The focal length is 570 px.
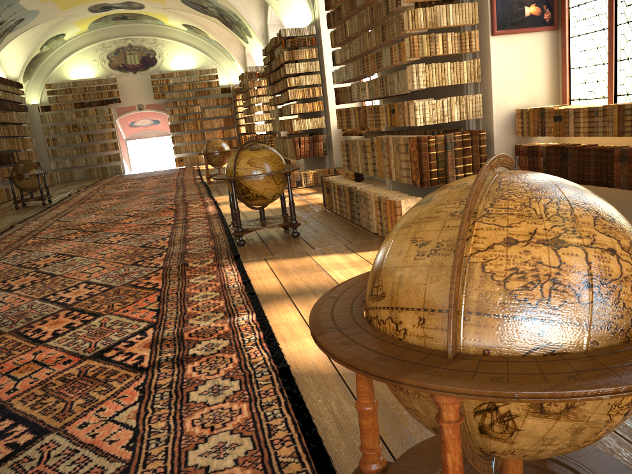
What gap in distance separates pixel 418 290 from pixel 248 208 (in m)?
10.4

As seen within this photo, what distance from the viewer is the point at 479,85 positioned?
699cm

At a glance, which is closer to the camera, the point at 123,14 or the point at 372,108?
the point at 372,108

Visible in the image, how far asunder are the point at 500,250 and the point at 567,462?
3.81 feet

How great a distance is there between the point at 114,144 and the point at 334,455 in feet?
95.3

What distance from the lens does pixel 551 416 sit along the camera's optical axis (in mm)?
1443

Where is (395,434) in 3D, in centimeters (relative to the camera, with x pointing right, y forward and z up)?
(41, 288, -101)

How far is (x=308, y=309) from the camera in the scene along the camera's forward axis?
4.97 m

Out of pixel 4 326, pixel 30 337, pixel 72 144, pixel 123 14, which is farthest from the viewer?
pixel 72 144

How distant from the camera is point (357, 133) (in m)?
13.1

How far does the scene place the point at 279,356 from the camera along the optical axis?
395cm

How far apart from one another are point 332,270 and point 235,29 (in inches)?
781

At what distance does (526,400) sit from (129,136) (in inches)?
1331

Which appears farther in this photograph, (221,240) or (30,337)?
(221,240)

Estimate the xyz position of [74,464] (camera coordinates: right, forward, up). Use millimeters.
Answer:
(-1243, 2890, -1172)

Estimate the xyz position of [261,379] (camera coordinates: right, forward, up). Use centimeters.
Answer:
(-35, 363, -92)

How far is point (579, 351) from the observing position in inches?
54.7

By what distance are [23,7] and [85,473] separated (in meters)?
22.9

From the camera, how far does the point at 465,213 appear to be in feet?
4.92

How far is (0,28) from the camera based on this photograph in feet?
70.2

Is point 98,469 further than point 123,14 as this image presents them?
No

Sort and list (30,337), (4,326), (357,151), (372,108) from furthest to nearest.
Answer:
(357,151) > (372,108) > (4,326) > (30,337)

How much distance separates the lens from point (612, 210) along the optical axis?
5.25 ft
